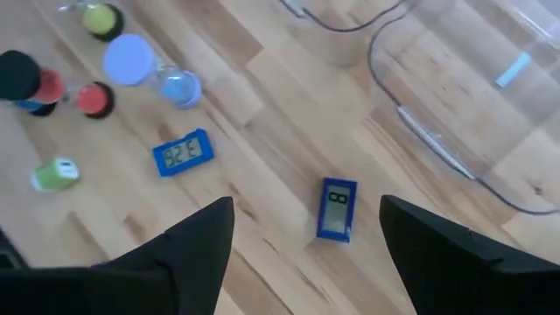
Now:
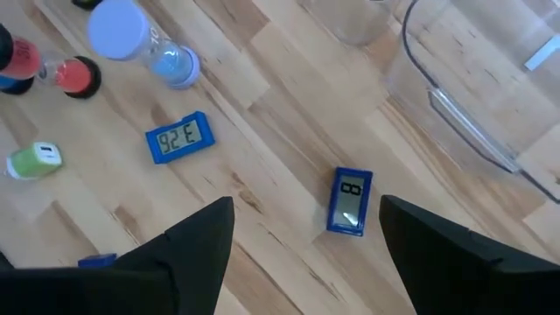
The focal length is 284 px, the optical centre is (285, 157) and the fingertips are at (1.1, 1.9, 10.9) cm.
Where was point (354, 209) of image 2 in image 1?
[341, 217]
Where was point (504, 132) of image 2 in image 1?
[479, 143]
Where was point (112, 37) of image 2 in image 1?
[125, 66]
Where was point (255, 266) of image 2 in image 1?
[251, 271]
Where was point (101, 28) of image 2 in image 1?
[115, 59]
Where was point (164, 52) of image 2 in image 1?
[169, 77]
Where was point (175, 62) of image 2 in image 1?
[179, 86]
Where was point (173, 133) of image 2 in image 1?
[177, 148]
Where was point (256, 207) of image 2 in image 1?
[252, 216]
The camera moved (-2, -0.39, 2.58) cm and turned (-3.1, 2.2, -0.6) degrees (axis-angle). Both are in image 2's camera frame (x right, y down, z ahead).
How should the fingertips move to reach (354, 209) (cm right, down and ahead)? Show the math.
Same point in image 1: (341, 217)
Lens distortion: small
Without the rotation = (341, 217) rotated by (3.1, -2.2, 0.6) degrees = (329, 201)
Disparity in x = 329 − 354 = -25 px
Pixels from centre = 329 − 285 = 44 px
Depth = (focal length × move right − pixels from centre × move ahead) / disparity = (284 × (-2) − 44 × 2.58) / (-25) = (-568 − 113.52) / (-25) = -681.52 / (-25) = 27.3 cm
Right of the camera = (x − centre x) × depth / focal length = (354 − 285) × 27.3 / 284 = 6.6 cm
Down from the camera = (y − centre y) × depth / focal length = (209 − 157) × 27.3 / 284 = 5.0 cm
From the fingertips = (right, down, depth) − fingertips = (6.6, 5.0, 27.3) − (1.1, 1.9, 10.9) = (5.5, 3.1, 16.4) cm
Between the fingers? no
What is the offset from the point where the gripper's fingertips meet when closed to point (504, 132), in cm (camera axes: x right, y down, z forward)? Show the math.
Same point in image 1: (479, 143)
Lens distortion: small
Without the rotation = (479, 143) rotated by (3.1, -2.2, 0.6) degrees = (464, 130)
Disparity in x = 464 − 504 = -40 px
Pixels from centre = 464 − 285 = 179 px
Depth = (focal length × move right − pixels from centre × move ahead) / disparity = (284 × (-2) − 179 × 2.58) / (-40) = (-568 − 461.82) / (-40) = -1029.82 / (-40) = 25.7 cm
Right of the camera ≈ 20.0 cm
Down from the camera ≈ -2.3 cm
From the fingertips = (right, down, depth) − fingertips = (20.0, -2.3, 25.7) − (1.1, 1.9, 10.9) = (18.9, -4.2, 14.8) cm
Between the fingers? no
